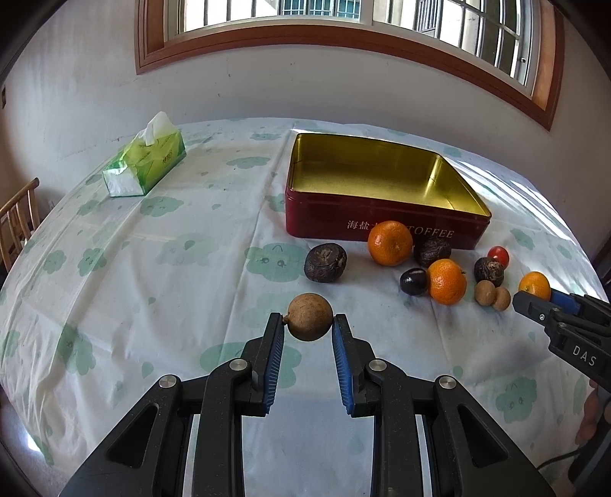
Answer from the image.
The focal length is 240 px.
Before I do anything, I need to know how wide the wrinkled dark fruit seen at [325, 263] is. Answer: 3.3 cm
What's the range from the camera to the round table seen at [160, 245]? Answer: 21.6 cm
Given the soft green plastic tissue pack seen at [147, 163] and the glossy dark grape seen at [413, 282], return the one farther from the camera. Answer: The soft green plastic tissue pack
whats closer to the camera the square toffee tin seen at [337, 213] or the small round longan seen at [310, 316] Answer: The small round longan
